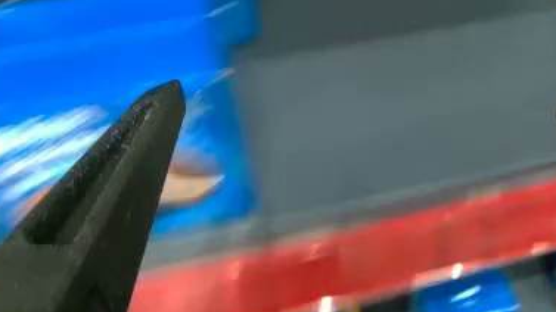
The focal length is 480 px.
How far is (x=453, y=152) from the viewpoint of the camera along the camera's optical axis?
0.887 ft

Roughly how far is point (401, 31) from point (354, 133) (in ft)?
0.33

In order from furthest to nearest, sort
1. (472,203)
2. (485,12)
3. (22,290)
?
(485,12) > (472,203) > (22,290)

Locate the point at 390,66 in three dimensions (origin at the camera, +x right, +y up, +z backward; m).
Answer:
(0.076, 0.061, -0.319)

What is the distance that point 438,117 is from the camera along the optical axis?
0.941ft

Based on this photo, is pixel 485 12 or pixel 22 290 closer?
pixel 22 290

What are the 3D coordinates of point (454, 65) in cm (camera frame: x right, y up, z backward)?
(12.0, 6.1, -31.2)

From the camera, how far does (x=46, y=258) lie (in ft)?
0.26

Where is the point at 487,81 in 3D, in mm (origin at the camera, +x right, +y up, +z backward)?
(136, 48, -298)

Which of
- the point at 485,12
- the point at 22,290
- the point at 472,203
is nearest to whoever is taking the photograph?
the point at 22,290

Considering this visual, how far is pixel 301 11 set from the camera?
366 mm

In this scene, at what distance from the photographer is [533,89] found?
0.29 metres

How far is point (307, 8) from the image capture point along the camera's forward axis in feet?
1.20

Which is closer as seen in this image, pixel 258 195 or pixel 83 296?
pixel 83 296

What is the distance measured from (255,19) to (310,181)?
144mm

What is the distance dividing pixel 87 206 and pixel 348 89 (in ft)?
0.79

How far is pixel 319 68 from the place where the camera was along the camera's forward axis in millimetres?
326

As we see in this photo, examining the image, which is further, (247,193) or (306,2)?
(306,2)

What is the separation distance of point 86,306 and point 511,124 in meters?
0.26

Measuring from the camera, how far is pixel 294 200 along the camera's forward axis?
0.876ft

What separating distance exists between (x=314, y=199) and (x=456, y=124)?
0.10 meters

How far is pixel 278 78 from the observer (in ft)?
1.07
